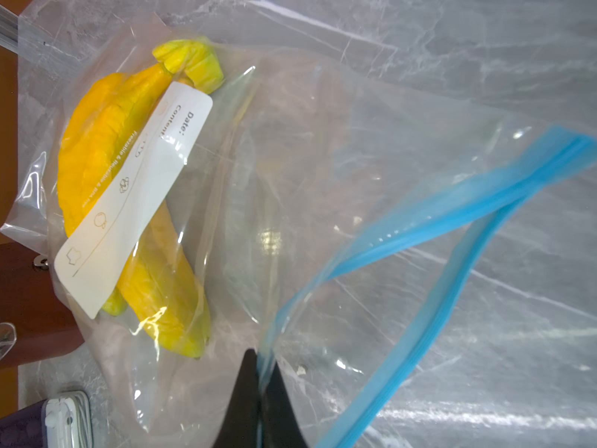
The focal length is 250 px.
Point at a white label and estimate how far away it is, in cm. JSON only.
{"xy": [92, 255], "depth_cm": 16.5}
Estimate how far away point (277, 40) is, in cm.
19.8
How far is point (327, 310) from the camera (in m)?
0.166
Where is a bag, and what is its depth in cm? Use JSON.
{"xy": [339, 170], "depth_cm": 16.8}
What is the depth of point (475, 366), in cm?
13.2
